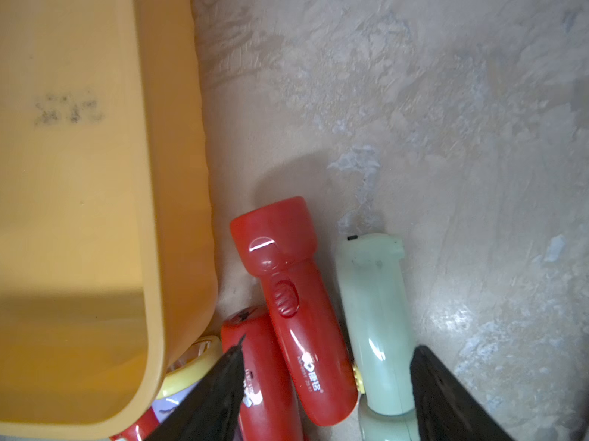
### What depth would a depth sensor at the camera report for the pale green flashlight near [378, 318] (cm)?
13.4 cm

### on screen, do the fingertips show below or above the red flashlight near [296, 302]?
Below

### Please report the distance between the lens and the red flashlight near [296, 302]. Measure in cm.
13.6 cm

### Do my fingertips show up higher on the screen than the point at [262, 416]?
Yes

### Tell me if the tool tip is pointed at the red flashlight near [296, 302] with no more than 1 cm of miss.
No

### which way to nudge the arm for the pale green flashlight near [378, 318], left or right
Right

